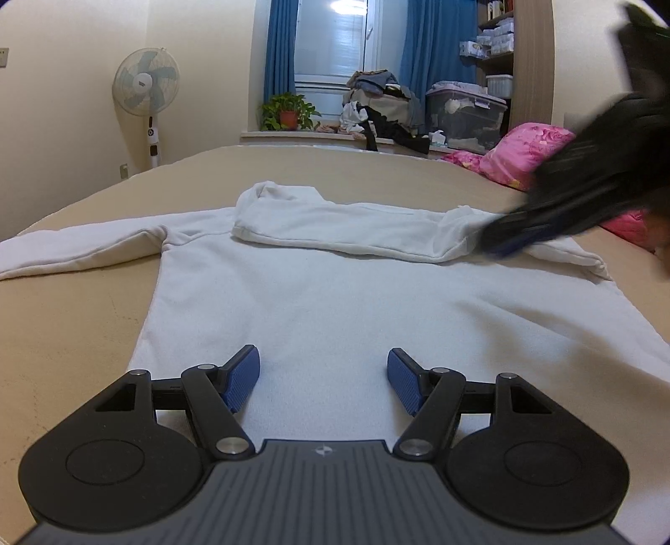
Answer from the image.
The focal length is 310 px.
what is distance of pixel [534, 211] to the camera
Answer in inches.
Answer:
5.7
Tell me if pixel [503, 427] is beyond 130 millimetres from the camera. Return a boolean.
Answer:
False
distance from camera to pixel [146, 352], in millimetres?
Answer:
140
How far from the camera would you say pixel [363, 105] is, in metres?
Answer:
1.926
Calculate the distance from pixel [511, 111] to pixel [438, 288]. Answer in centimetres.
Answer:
245.3
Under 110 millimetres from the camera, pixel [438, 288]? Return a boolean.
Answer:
False
